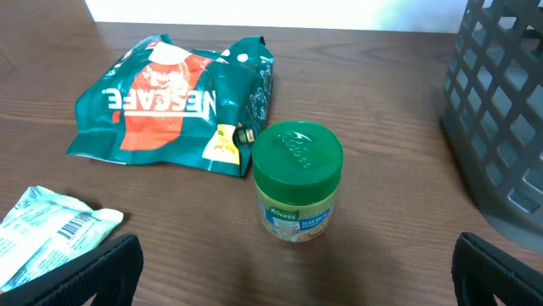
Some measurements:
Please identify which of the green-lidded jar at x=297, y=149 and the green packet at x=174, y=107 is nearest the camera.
green-lidded jar
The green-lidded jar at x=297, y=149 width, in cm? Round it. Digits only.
6
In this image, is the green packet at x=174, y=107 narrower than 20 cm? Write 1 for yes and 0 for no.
1
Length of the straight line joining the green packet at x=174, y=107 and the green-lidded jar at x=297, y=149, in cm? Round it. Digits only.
16
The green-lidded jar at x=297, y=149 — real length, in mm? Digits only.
99
